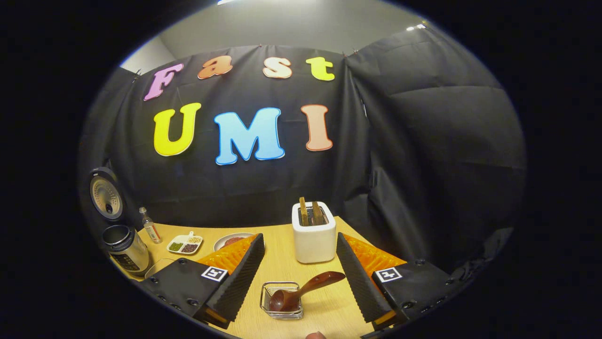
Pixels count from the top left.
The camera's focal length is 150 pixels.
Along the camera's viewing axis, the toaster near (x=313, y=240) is 36.7 centimetres out.
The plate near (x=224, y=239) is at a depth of 49.4 centimetres.
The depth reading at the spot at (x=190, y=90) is 58.6 centimetres.
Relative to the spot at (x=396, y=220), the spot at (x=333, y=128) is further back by 21.4 centimetres.
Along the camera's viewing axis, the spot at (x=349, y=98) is 87.3 centimetres out.
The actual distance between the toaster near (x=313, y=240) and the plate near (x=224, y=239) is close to 38.3 centimetres.
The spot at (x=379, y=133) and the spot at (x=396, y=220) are 57.0 centimetres apart.
